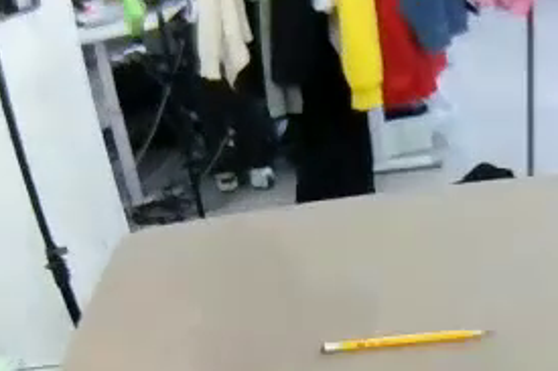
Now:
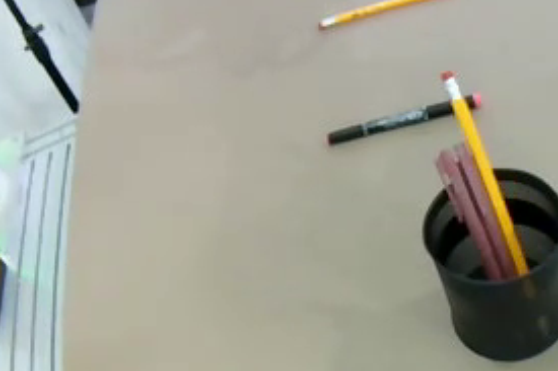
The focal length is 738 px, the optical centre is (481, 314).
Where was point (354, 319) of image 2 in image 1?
out of view
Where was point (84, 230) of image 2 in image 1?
out of view
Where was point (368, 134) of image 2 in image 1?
out of view
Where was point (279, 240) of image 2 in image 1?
out of view
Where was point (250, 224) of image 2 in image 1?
out of view
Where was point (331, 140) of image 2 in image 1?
out of view
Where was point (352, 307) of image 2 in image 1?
out of view
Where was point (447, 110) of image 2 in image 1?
out of view
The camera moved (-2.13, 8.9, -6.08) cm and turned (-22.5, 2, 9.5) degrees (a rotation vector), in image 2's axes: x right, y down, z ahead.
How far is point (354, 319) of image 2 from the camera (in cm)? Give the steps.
Match in image 1: out of view, so can't triangulate
Depth ≈ 51.6 cm
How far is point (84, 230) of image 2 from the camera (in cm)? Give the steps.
Match in image 1: out of view, so can't triangulate
Depth ≈ 60.3 cm
